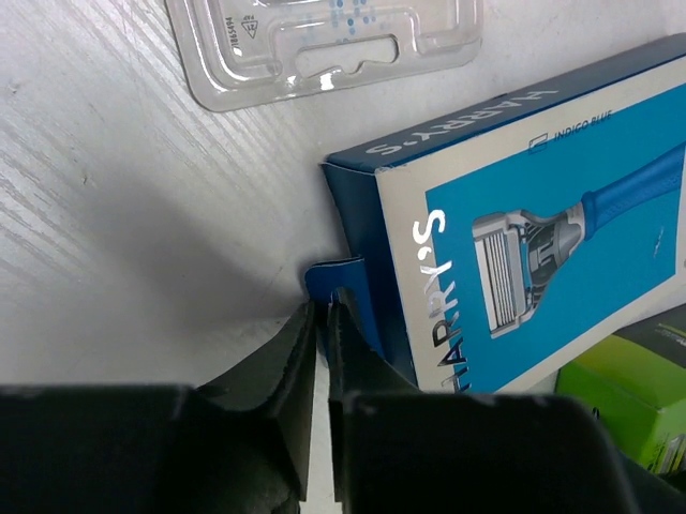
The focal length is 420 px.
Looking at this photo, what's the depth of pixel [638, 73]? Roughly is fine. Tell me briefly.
Looks like 6 in.

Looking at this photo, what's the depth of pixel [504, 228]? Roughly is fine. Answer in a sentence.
The camera is 5 in from pixel [504, 228].

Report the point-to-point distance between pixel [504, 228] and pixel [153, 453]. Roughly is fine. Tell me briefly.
Approximately 5 in.

